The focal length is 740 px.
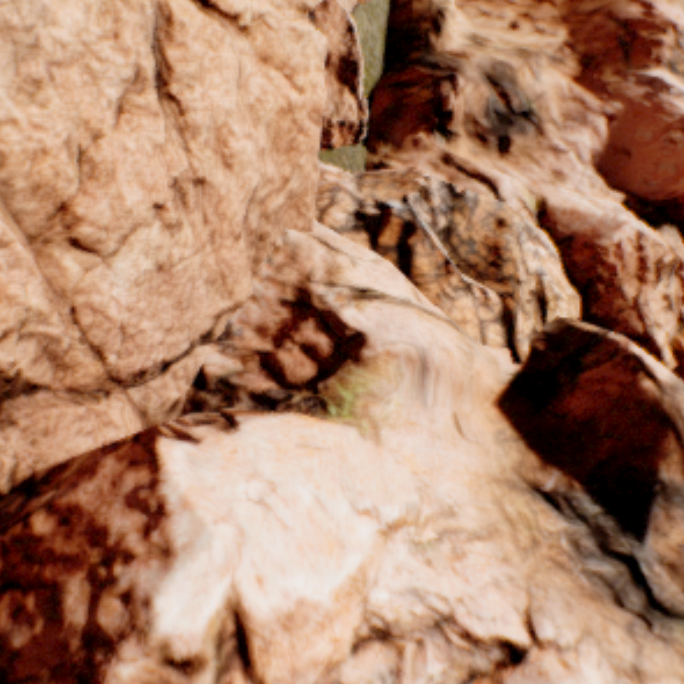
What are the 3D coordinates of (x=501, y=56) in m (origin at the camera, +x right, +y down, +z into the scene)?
(3.00, -5.38, 13.62)

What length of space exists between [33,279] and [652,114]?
37.5 feet

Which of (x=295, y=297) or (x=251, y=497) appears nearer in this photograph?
(x=251, y=497)

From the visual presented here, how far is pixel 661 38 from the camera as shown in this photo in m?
14.0

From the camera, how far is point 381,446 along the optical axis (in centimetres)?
786

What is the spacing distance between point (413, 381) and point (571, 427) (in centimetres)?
269

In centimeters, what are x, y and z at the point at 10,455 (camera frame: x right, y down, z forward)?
(-290, 98, 659)

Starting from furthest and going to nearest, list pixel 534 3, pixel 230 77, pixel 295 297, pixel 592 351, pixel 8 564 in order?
pixel 534 3 > pixel 592 351 > pixel 295 297 > pixel 230 77 > pixel 8 564

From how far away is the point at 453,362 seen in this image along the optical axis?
9.21m

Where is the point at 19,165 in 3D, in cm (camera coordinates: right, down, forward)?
(-284, -157, 647)

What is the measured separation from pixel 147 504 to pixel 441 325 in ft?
16.2

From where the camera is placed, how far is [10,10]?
20.1 ft

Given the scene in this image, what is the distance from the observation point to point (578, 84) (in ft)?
46.0

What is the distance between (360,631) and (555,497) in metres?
3.80

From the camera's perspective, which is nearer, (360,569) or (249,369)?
(360,569)

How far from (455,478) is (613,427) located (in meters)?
2.50

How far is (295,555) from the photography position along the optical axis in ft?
19.5

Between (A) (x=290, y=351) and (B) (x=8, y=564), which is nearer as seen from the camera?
(B) (x=8, y=564)

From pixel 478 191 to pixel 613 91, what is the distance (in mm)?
4150

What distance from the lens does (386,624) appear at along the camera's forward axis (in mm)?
6265

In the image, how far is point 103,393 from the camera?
7.33 metres

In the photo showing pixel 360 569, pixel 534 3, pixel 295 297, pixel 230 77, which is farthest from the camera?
pixel 534 3

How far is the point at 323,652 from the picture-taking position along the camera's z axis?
5.77 m
